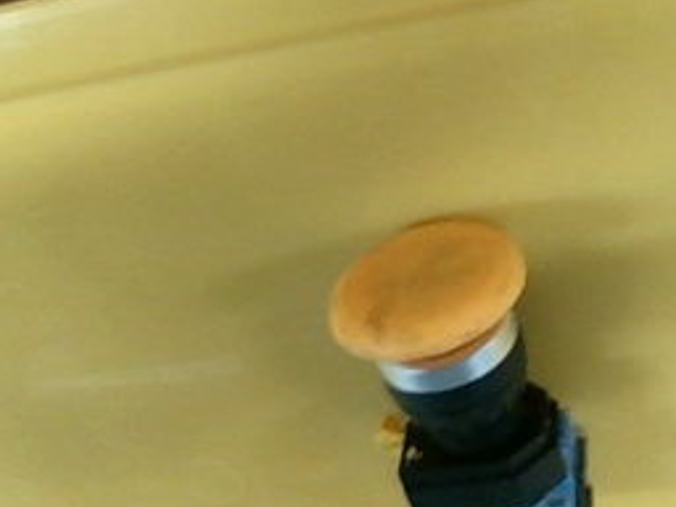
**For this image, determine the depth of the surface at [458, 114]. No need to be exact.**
199 mm

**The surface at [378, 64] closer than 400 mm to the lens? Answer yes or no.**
yes

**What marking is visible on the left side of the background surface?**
A faint, pale streak

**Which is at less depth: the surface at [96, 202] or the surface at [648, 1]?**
the surface at [648, 1]

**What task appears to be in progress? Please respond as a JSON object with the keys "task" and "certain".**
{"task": "possibly approaching or inspecting a push button, though no manipulation is visible", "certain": false}

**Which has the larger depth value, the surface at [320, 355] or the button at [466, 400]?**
the surface at [320, 355]

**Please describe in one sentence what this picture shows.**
A mushroom-headed push button with an orange cap, a silver collar and a black body with some blue rests against a plain yellow surface.

